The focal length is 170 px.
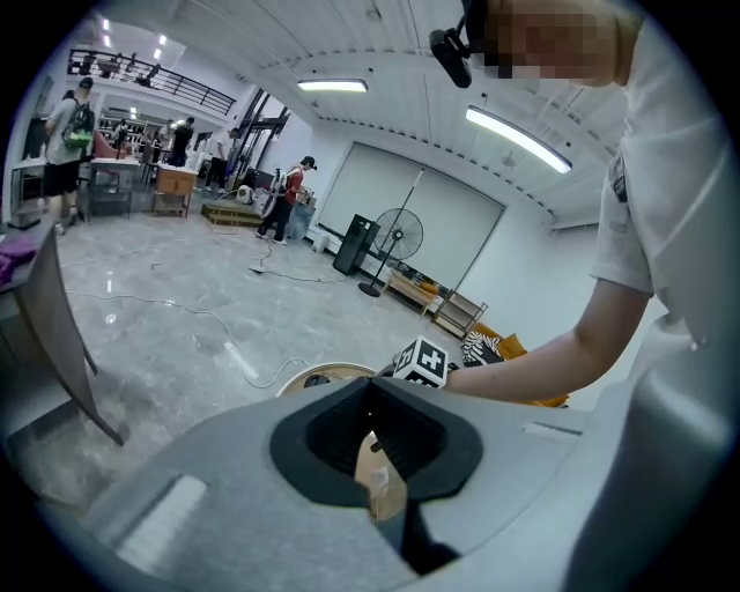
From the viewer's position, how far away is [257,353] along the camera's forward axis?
1021 mm

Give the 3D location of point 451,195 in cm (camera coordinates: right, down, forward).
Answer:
(165.6, -192.6, 304.1)

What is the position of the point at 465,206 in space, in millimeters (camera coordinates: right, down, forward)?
(1915, -1701, 2996)

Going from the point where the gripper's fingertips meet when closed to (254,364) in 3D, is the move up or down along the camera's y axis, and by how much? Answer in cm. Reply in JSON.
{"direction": "down", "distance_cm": 40.6}

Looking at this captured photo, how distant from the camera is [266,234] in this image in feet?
10.25

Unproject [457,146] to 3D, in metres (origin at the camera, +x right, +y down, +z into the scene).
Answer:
(1.548, -2.553, 2.323)

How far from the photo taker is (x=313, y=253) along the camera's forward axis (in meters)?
3.40

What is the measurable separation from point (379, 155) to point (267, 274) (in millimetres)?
3450

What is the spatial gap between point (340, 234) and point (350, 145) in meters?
2.15

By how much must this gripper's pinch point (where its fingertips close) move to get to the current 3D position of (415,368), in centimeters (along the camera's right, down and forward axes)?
(6.2, 6.1, 13.4)

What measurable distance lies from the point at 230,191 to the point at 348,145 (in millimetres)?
3433

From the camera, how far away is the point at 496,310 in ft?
9.78

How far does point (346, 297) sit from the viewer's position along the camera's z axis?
238.4cm

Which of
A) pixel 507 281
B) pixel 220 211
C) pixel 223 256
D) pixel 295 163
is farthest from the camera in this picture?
pixel 295 163

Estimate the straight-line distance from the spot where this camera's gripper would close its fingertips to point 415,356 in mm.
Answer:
169

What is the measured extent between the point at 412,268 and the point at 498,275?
1.76m

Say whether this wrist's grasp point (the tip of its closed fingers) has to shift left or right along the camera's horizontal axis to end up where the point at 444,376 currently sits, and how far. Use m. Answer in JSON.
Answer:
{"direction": "right", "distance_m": 0.112}

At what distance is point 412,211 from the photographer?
3.37 metres

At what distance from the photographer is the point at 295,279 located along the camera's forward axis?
7.055ft

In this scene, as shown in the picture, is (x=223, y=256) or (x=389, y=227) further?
(x=389, y=227)

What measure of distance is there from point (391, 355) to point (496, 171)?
3.56 meters

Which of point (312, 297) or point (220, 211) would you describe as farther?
point (220, 211)

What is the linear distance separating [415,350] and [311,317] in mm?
1525

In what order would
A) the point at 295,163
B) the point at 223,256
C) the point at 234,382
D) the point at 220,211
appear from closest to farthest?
1. the point at 234,382
2. the point at 223,256
3. the point at 220,211
4. the point at 295,163

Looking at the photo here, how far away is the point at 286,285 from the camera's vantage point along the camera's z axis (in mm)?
1928

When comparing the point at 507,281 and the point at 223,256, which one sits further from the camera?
the point at 507,281

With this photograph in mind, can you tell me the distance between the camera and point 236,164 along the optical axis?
4407 mm
